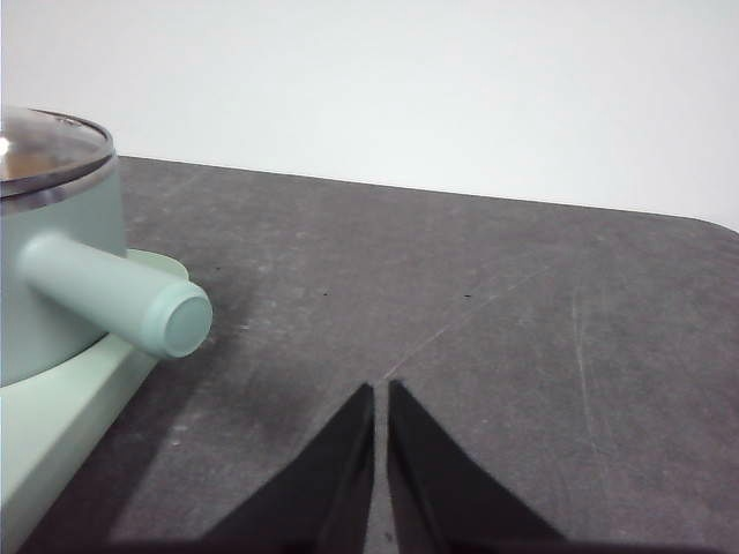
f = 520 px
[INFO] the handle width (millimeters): 30
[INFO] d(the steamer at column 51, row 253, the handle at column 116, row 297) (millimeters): 48
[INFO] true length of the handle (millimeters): 87
